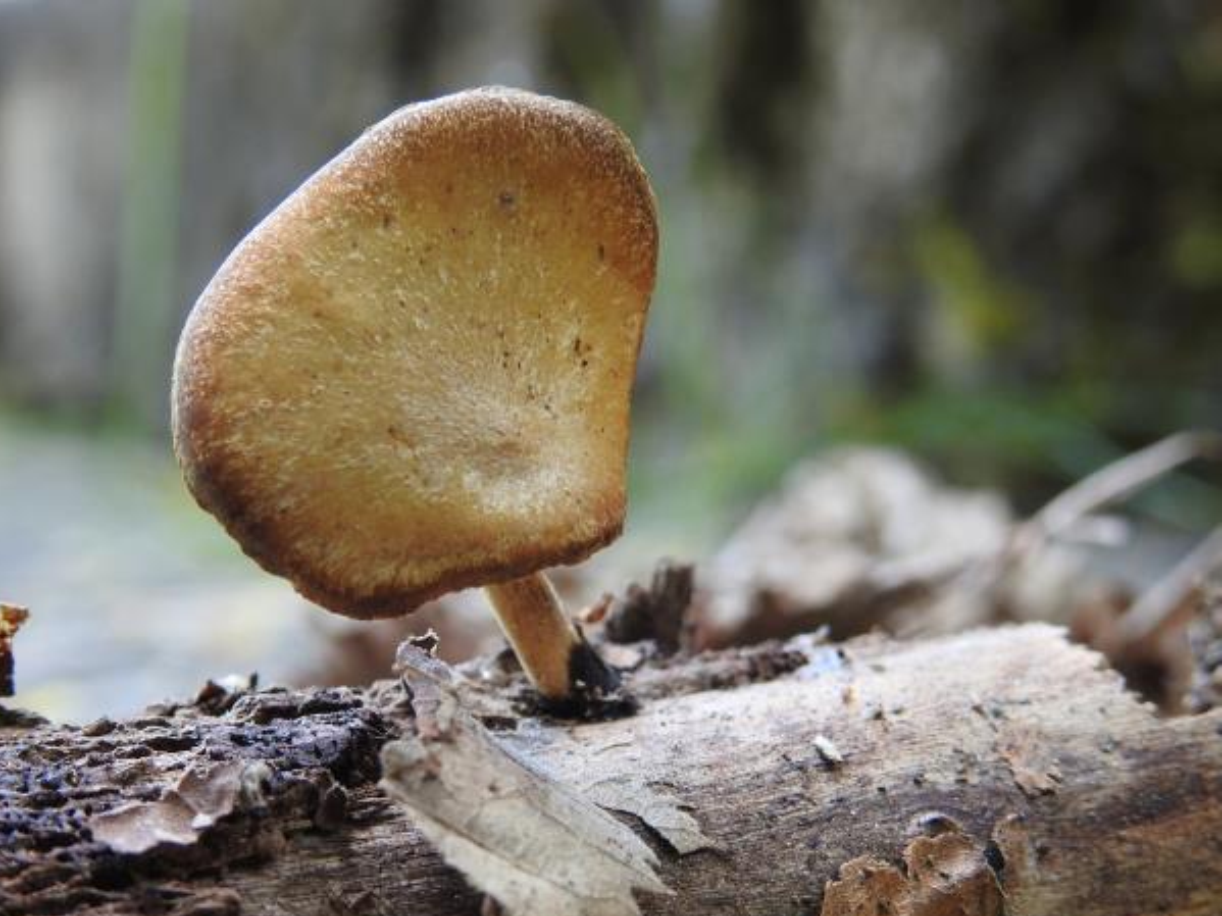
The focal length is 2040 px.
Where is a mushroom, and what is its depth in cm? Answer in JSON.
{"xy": [429, 370], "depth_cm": 12.3}
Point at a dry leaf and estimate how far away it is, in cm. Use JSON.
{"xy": [517, 843], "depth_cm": 11.6}
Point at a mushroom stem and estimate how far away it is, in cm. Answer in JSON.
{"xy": [547, 637], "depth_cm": 13.7}
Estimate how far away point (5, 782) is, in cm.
12.1
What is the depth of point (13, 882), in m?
0.115
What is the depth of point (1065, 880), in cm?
12.8
